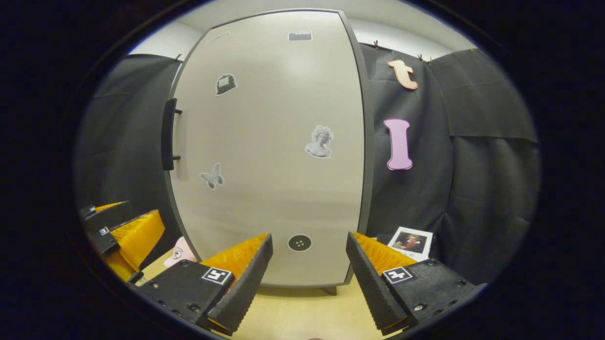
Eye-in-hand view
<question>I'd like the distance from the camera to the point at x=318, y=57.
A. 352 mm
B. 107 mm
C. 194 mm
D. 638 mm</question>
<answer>C</answer>
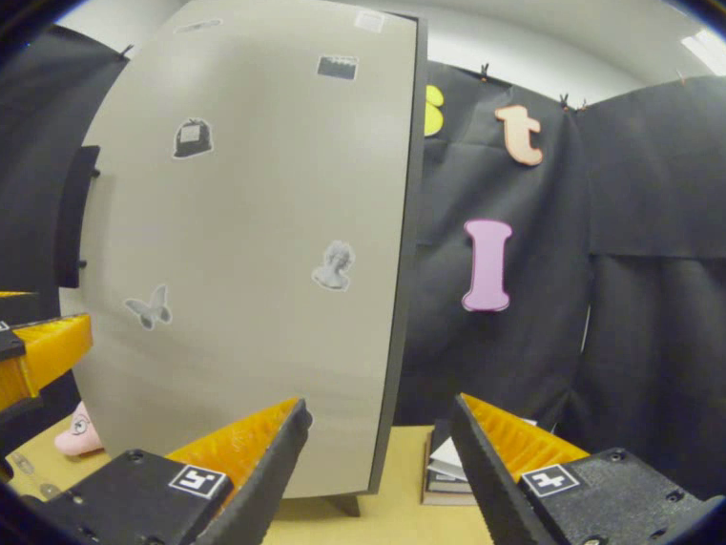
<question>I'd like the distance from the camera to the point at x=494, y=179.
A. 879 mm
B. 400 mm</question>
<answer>A</answer>
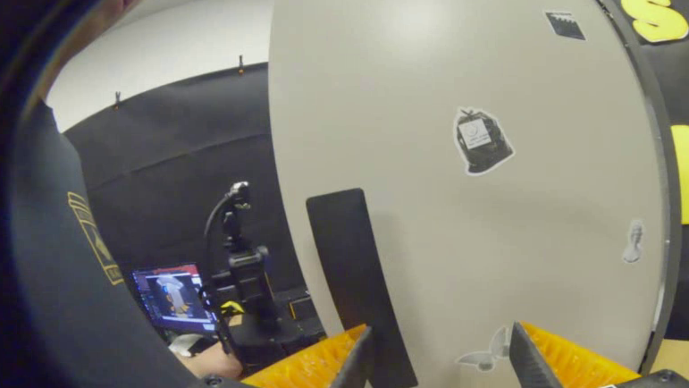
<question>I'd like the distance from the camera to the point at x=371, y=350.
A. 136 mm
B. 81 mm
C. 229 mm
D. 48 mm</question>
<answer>A</answer>
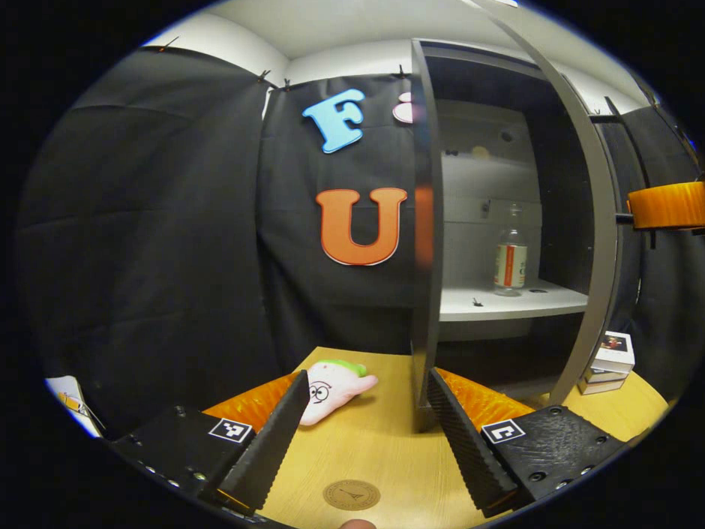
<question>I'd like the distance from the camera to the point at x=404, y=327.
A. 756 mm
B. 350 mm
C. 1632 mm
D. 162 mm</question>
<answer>A</answer>
